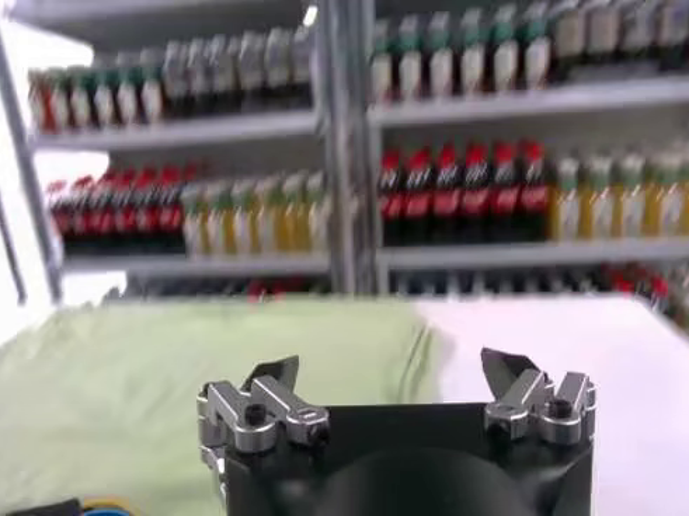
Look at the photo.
* **depth at pixel <56, 218>:** 98.1 centimeters
* **pixel <470, 37> distance to camera:** 78.2 centimeters
* **foreground pick, pixel <427, 53> vs pixel <564, 143>:** Pixel <427, 53>
